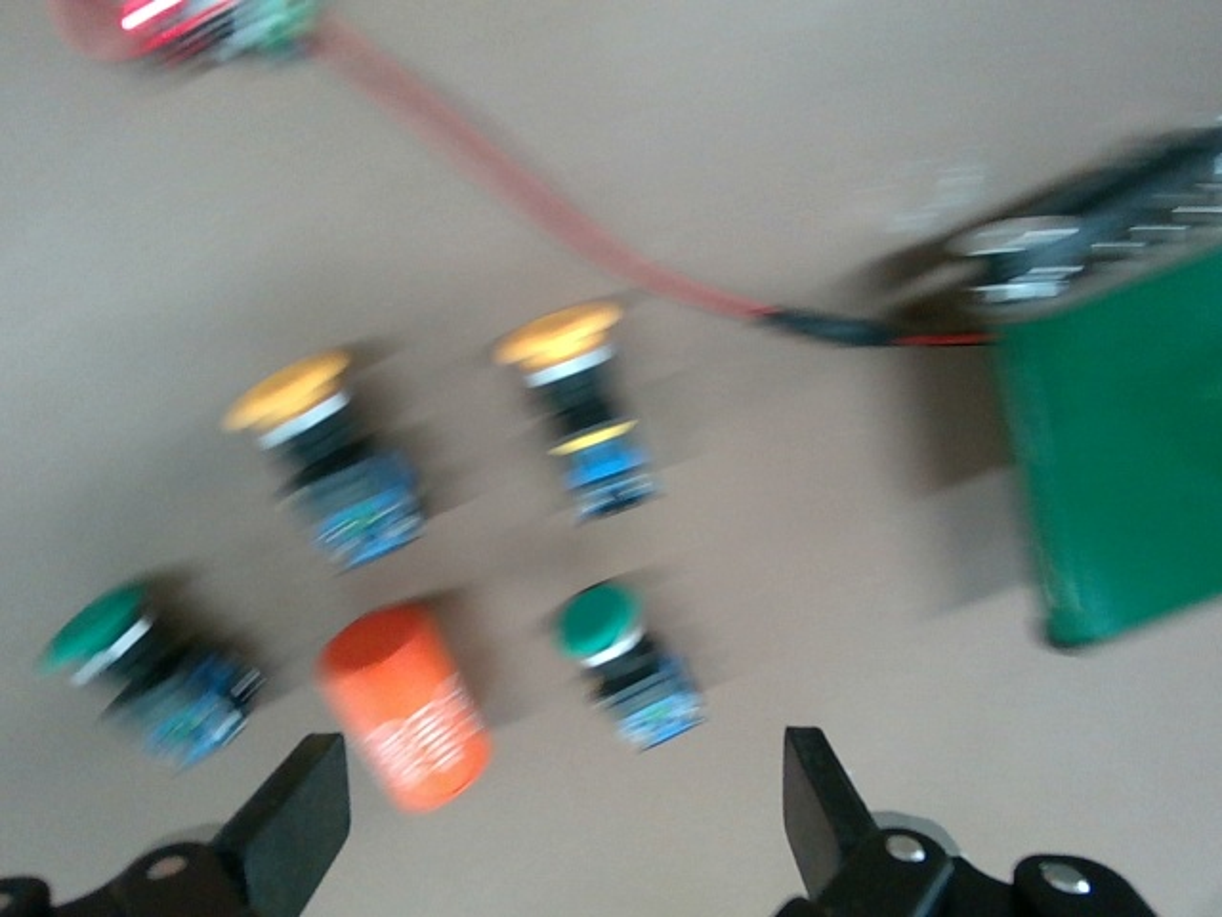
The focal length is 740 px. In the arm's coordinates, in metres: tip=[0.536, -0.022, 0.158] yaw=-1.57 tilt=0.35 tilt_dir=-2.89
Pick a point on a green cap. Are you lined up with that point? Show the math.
Green cap: at (604, 612)
Where the gripper would land: (554, 450)
Error right in the picture ≈ 0.018 m
Error up in the picture ≈ -0.071 m
Picture right, in the arm's axes = (cos(yaw), sin(yaw)) = (cos(-1.57), sin(-1.57)) = (0.001, -1.000)
Picture up, in the arm's axes = (-sin(yaw), cos(yaw)) = (1.000, 0.001)
Move = error right × picture right + error up × picture up = 0.018 × (0.001, -1.000) + (-0.071) × (1.000, 0.001) = (-0.071, -0.018) m
Goal = tip + move = (0.536, -0.022) + (-0.071, -0.018) = (0.465, -0.040) m
Distance to move = √((-0.071)² + (-0.018)²) = 0.073 m
Lined up (within 0.02 m)? 0.073 ≥ 0.02, so no
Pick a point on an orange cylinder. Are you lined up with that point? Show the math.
Orange cylinder: at (392, 686)
Where the gripper would land: (554, 450)
Error right in the picture ≈ -0.073 m
Error up in the picture ≈ -0.085 m
Picture right, in the arm's axes = (cos(yaw), sin(yaw)) = (cos(-1.57), sin(-1.57)) = (0.001, -1.000)
Picture up, in the arm's axes = (-sin(yaw), cos(yaw)) = (1.000, 0.001)
Move = error right × picture right + error up × picture up = -0.073 × (0.001, -1.000) + (-0.085) × (1.000, 0.001) = (-0.085, 0.073) m
Goal = tip + move = (0.536, -0.022) + (-0.085, 0.073) = (0.451, 0.051) m
Distance to move = √((-0.085)² + 0.073²) = 0.112 m
Lined up (within 0.02 m)? 0.112 ≥ 0.02, so no
